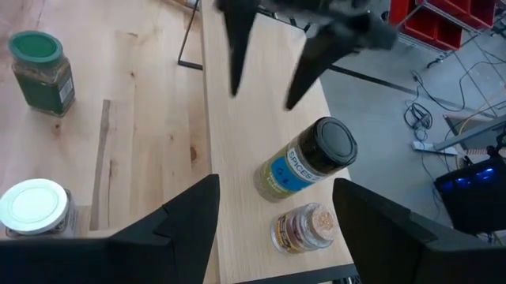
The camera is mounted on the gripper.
What's the distance from the claw tips to the green lid? Answer in centimeters.
~32.3 centimetres

Please give the three-axis offset from the jaws to the green-lidded oregano jar at (41, 64). Answer in centimeters.
left: 24.2 centimetres; up: 4.0 centimetres; forward: 19.3 centimetres

How far away from the fingertips is the white-lid jar at (37, 210)? Answer in centimeters.
~22.2 centimetres

Side of the dark-lidded spice jar at (319, 153) with respect to the end effector: left or right?
right

Along the gripper's forward direction, how far do the fingertips have left to the dark-lidded spice jar at (319, 153)? Answer in centimeters.
~8.5 centimetres

